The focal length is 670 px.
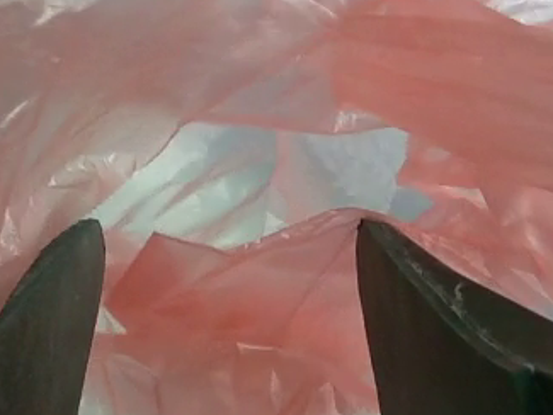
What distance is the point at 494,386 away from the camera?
7.7 centimetres

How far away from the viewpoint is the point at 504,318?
0.306 feet

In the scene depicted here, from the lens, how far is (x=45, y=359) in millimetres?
107

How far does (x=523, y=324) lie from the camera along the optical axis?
9.1 centimetres

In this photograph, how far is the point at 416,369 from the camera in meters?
0.109

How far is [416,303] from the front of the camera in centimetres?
10.9

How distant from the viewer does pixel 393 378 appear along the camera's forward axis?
0.410 feet

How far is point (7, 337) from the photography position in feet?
0.293
